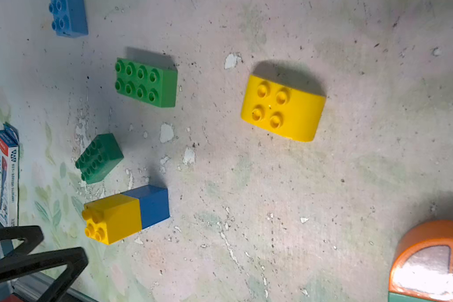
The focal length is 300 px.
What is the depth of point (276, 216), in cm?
26.0
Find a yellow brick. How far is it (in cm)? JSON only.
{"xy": [278, 108], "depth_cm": 21.5}
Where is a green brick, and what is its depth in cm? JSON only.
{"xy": [143, 82], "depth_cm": 28.0}
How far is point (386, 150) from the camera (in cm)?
20.2
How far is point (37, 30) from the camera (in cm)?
39.4
